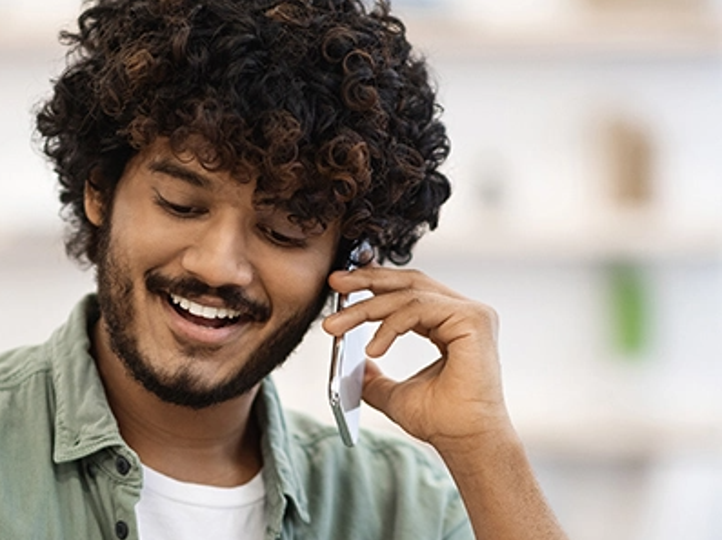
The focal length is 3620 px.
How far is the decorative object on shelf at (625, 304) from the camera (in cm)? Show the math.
Edge pixels: (626, 261), (632, 358)
Actual size ~ 12.4 cm
Apparent size = sqrt((632 - 626)**2 + (358 - 261)**2) = 97 px
Depth = focal length * actual size / apparent size = 3620 * 12.4 / 97 = 462.8 cm
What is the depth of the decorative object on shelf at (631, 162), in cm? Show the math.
Edge pixels: (626, 118), (633, 208)
Actual size ~ 11.4 cm
Apparent size = sqrt((633 - 626)**2 + (208 - 118)**2) = 90 px
Depth = focal length * actual size / apparent size = 3620 * 11.4 / 90 = 458.5 cm
